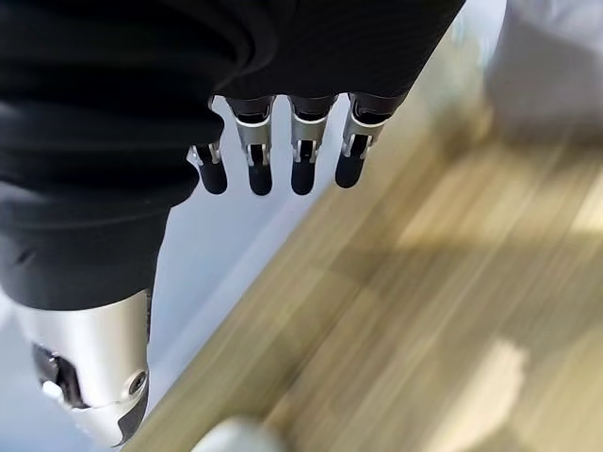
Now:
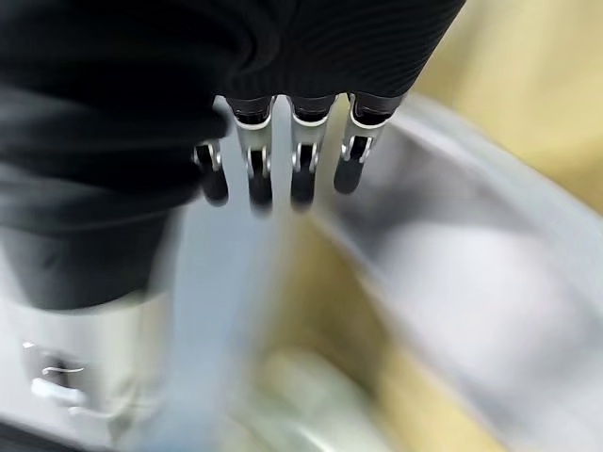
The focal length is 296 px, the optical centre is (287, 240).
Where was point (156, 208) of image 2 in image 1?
on the gripper
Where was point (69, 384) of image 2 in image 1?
on the gripper
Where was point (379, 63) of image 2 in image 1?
on the gripper
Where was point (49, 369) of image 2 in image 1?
on the gripper
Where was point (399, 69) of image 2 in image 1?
on the gripper
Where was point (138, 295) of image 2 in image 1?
on the gripper
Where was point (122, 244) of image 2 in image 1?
on the gripper
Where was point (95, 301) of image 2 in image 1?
on the gripper
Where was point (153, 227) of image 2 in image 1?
on the gripper
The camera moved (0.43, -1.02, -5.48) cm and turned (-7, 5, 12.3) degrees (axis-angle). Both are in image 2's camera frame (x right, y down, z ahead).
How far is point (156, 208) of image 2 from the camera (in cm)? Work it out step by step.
In image 1: it moves with the camera, so can't triangulate
Depth: about 6.2 cm
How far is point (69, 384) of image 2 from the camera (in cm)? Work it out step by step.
In image 1: it moves with the camera, so can't triangulate
Depth: about 8.1 cm
